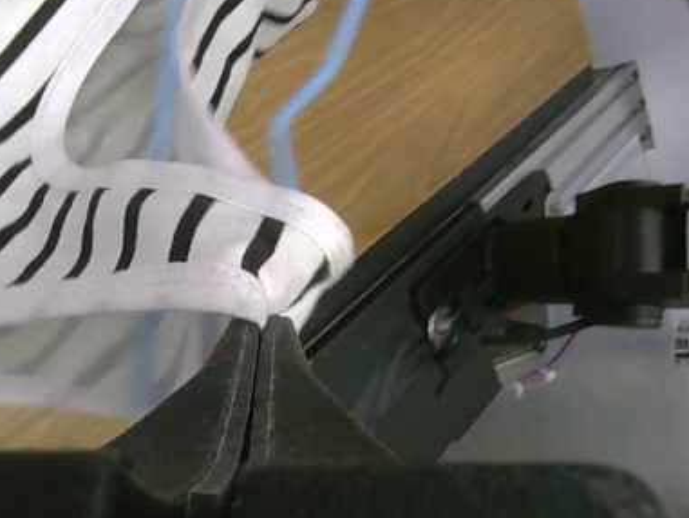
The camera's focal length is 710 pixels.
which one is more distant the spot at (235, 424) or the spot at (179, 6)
spot at (179, 6)
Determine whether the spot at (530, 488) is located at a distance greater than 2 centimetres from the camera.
Yes.
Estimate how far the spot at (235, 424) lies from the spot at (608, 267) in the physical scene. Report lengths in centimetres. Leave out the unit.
38.8
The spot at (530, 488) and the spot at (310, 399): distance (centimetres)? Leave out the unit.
6.5
